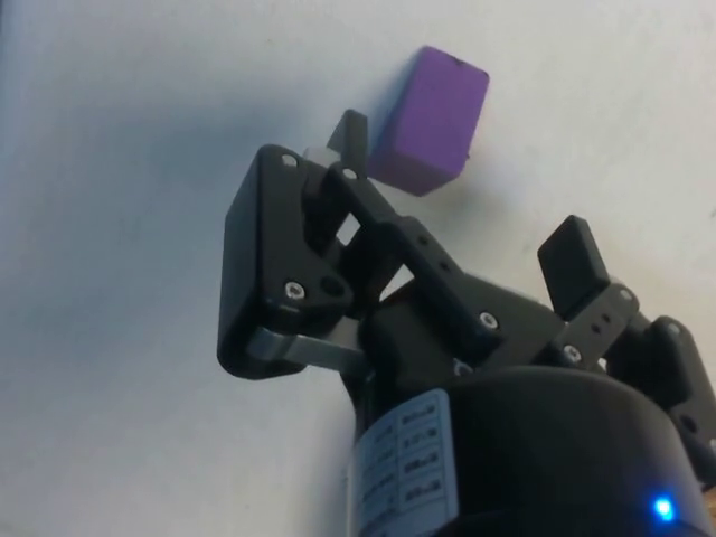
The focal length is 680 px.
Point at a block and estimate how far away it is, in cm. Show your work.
Location: (421, 151)
Edge pixels: (403, 190), (464, 63)
Size in pixels = sqrt((464 - 403)**2 + (190 - 63)**2) = 141 px
Real size ~ 5.7 cm
Distance from the camera = focal length * real size / size in pixels = 680 * 5.7 / 141 = 27.5 cm
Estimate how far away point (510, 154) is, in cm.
28.7
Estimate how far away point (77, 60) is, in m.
0.263
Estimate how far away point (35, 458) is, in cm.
40.4
